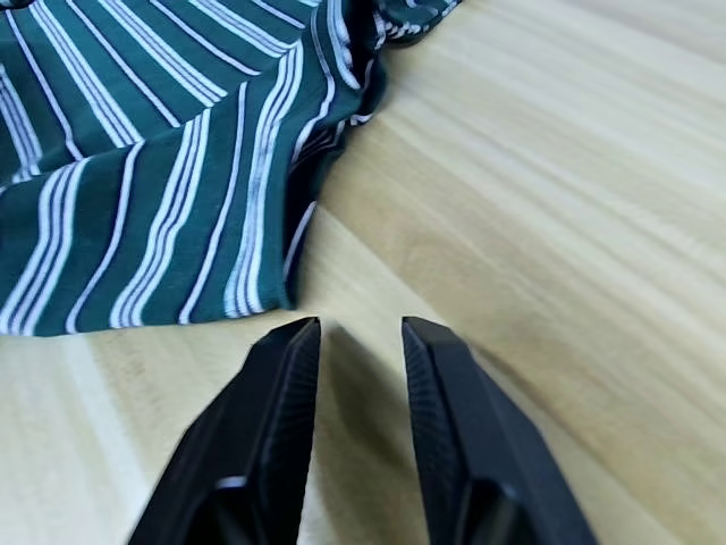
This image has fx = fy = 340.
Say which is more distant from the camera: the point at [606, 386] or the point at [28, 107].
The point at [28, 107], by depth.
Say which is more distant from the camera: the point at [454, 140] or the point at [626, 337].
The point at [454, 140], by depth.
Say which is more distant from the camera: the point at [363, 294] or the point at [568, 458].
The point at [363, 294], by depth.
What's the as-the-crow-flies distance from the point at [606, 386] to the point at [363, 294] (centimetres)?
About 7.7 centimetres.
Work out how far the point at [340, 160] is from the camera's viewpoint. Give it in centimetres.
The camera is 14.3 centimetres from the point at [340, 160].
How distant is the point at [568, 458] from the point at [28, 107] (centimetres)?
My estimate is 27.6 centimetres.
How long would a straight line from the point at [454, 140] to the point at [626, 337] be (centimetres)?
About 9.4 centimetres, straight-line.
